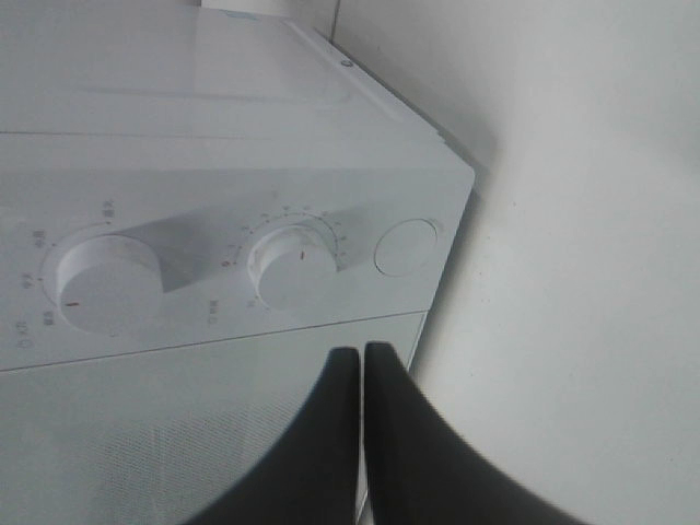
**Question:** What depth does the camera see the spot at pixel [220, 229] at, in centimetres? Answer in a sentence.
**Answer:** Looking through the camera, the spot at pixel [220, 229] is about 22.8cm away.

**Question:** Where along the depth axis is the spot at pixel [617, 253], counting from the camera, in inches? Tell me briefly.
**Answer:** The depth of the spot at pixel [617, 253] is 8.3in.

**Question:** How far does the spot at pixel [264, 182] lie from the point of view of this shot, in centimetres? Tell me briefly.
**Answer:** The depth of the spot at pixel [264, 182] is 22.6cm.

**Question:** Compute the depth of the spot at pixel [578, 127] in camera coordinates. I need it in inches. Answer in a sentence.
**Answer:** The spot at pixel [578, 127] has a depth from the camera of 9.0in.

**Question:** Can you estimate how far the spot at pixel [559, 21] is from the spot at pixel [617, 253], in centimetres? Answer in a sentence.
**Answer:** The segment joining the spot at pixel [617, 253] and the spot at pixel [559, 21] has a length of 10.6cm.

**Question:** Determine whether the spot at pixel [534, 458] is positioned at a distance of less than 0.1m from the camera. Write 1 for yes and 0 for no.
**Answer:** 0

